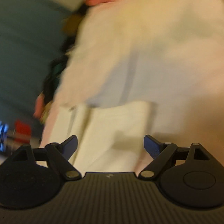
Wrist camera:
| the spot at (114, 44) observed depth | 0.360 meters |
| less depth (the spot at (29, 80) vs the spot at (62, 124)) | the spot at (62, 124) |
| distance from the spot at (175, 87) to the spot at (121, 4) | 0.491 meters |
| the spot at (121, 4) vs the spot at (175, 87) nearer | the spot at (175, 87) |
| deeper object, the spot at (69, 13) vs the spot at (100, 25) | the spot at (69, 13) |
| Euclidean distance the spot at (62, 124) to the spot at (100, 25) | 0.453 meters |
